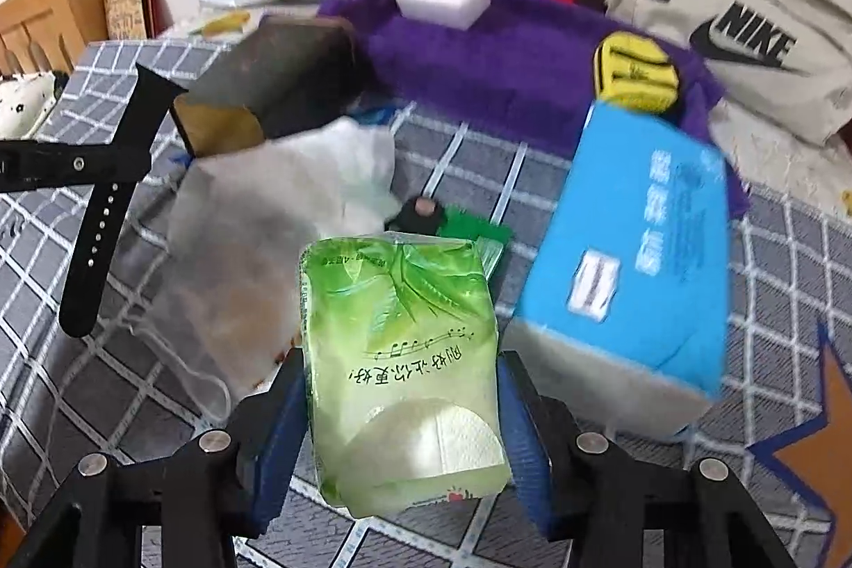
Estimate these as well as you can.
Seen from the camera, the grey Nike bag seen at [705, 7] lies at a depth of 28.7 centimetres.
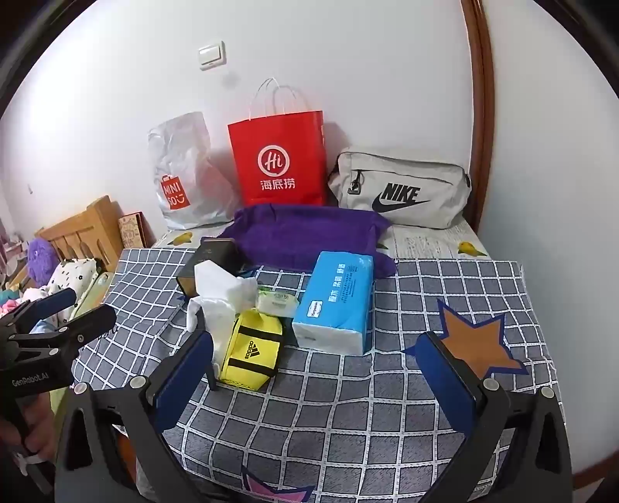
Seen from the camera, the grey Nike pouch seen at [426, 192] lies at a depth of 50.8 centimetres.
